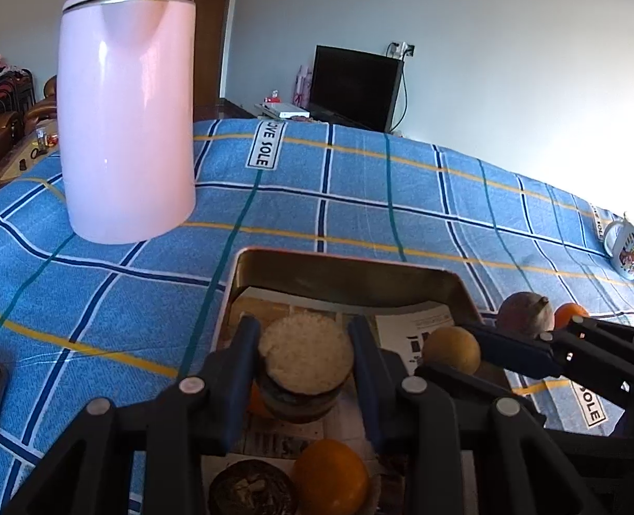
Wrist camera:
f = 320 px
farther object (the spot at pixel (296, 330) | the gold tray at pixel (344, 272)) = The gold tray at pixel (344, 272)
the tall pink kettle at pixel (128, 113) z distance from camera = 7.4 inches
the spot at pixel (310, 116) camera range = 79.5 inches
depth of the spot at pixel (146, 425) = 2.5 inches
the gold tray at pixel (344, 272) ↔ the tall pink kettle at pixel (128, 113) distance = 7.7 inches
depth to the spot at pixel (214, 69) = 140.6 inches
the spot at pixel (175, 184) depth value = 10.2 inches
